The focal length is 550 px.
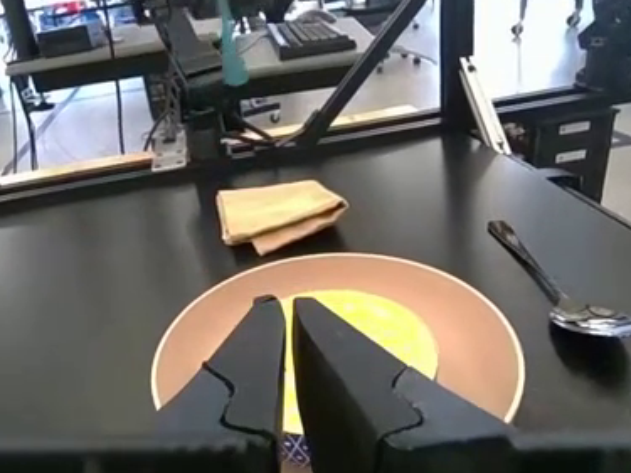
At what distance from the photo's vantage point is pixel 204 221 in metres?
0.619

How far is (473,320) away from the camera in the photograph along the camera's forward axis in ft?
1.158

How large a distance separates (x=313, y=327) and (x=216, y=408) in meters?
0.031

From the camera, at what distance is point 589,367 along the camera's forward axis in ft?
1.227

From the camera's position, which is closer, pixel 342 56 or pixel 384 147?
pixel 384 147

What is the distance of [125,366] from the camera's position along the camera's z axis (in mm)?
406

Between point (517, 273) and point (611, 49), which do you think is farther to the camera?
point (611, 49)

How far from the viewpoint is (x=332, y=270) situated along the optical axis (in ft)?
1.391

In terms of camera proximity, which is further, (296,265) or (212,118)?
(212,118)

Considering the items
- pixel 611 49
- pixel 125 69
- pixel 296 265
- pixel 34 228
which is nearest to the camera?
pixel 296 265

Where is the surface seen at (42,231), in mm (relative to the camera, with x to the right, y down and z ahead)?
(-341, -6, 641)

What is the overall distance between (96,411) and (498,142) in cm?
57.6

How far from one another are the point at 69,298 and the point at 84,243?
118 mm

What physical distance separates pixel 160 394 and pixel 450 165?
493 millimetres

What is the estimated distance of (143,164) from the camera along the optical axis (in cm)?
78.4

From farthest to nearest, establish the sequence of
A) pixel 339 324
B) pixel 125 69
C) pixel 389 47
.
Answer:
1. pixel 125 69
2. pixel 389 47
3. pixel 339 324

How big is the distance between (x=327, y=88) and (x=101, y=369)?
2.586 feet

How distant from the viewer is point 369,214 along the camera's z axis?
1.955 ft

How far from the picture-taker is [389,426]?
2.44 inches

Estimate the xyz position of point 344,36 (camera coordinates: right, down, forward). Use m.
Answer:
(0.055, -0.407, 1.119)

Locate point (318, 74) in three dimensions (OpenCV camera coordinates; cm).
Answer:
(0.3, -30.9, 104.8)

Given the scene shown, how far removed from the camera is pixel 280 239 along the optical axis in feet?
1.786

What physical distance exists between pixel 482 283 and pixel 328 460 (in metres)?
0.405
